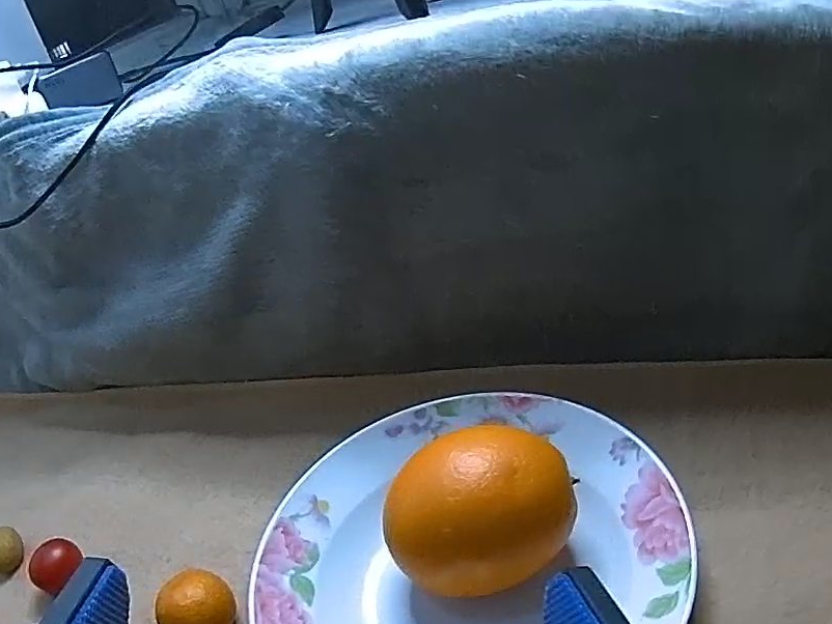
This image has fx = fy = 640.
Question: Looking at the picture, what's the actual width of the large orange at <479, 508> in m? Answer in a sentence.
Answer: The width of the large orange at <479, 508> is 0.073 meters.

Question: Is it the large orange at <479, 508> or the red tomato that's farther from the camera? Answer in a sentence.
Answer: Of the large orange at <479, 508> and the red tomato, the one with the larger depth is the red tomato.

